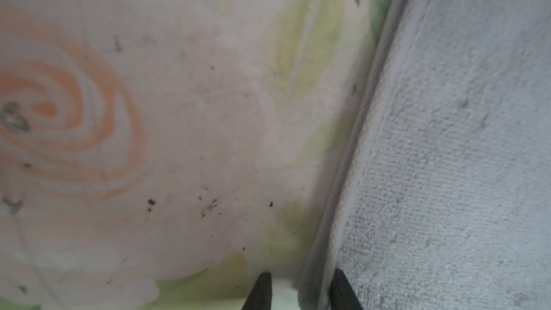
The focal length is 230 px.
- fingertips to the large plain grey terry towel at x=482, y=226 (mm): 81
